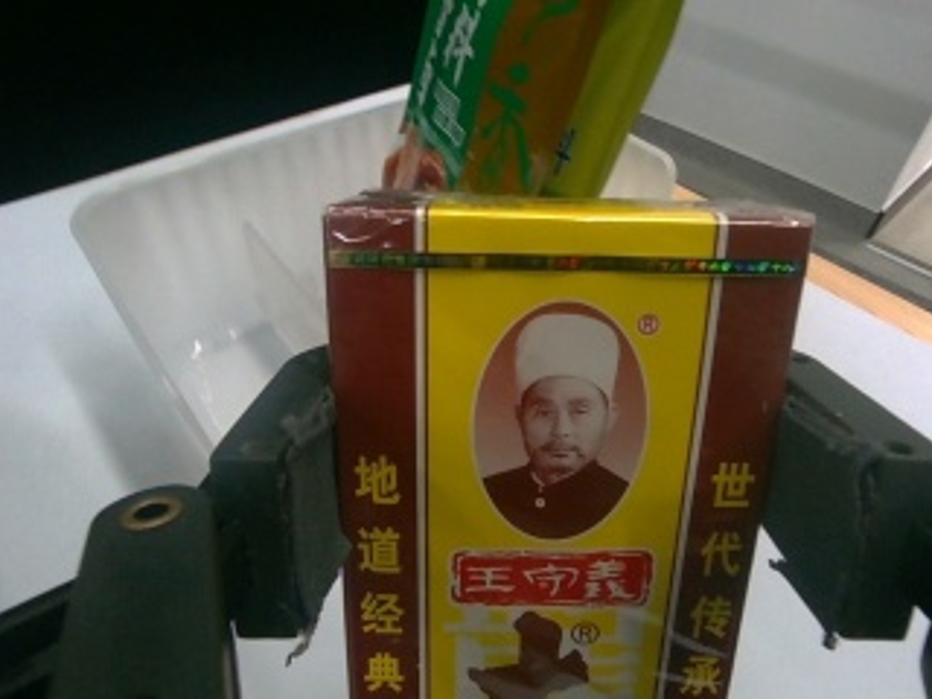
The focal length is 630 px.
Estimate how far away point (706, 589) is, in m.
0.089
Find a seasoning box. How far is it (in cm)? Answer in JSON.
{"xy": [563, 330], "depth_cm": 7.8}
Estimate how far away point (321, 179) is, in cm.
31.2
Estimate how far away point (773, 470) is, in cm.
8.4
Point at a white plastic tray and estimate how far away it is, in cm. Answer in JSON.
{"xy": [199, 240], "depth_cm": 28.9}
